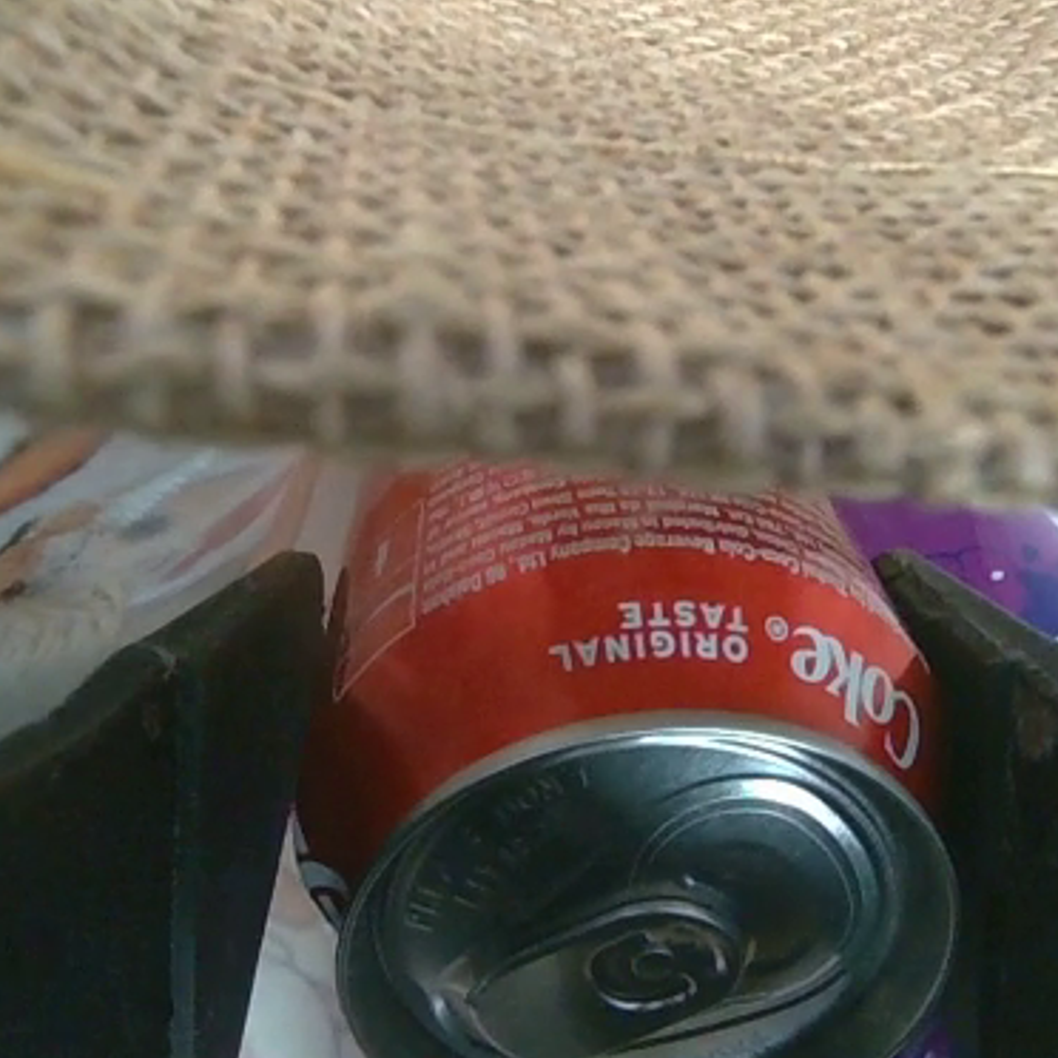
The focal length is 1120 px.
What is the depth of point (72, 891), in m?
0.08
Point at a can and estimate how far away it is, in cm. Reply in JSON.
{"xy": [618, 777], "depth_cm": 9.4}
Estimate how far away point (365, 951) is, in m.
0.10
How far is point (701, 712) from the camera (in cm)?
9.4
